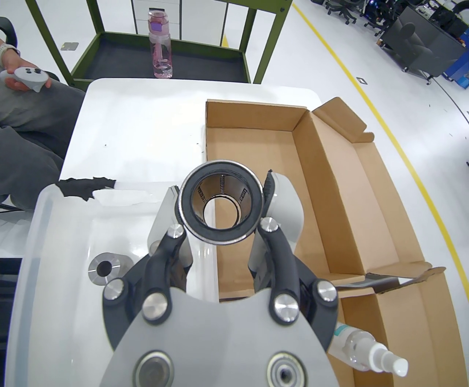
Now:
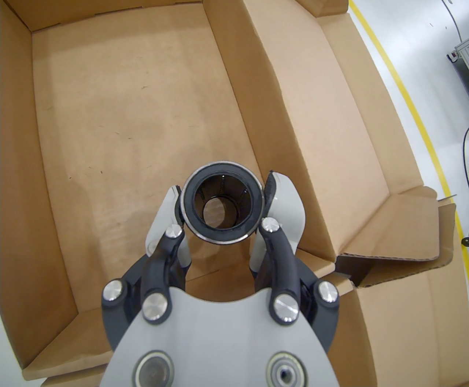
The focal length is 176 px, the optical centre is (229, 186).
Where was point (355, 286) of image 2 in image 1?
[375, 294]
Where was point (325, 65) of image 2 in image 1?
[357, 173]
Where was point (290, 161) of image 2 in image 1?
[340, 222]
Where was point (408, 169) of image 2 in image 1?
[414, 247]
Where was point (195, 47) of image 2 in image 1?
[287, 154]
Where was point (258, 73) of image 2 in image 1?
[325, 177]
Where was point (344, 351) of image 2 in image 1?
hidden
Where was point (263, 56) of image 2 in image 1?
[329, 171]
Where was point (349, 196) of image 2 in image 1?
[371, 248]
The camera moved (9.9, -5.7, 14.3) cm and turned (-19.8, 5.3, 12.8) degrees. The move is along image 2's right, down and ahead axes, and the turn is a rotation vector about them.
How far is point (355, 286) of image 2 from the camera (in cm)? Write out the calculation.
Match in image 1: (375, 294)
Lens distortion: too large to triangulate
Estimated depth ≈ 12.1 cm
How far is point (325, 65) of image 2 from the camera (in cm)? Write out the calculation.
Match in image 1: (357, 173)
Lens distortion: too large to triangulate
Estimated depth ≈ 22.3 cm
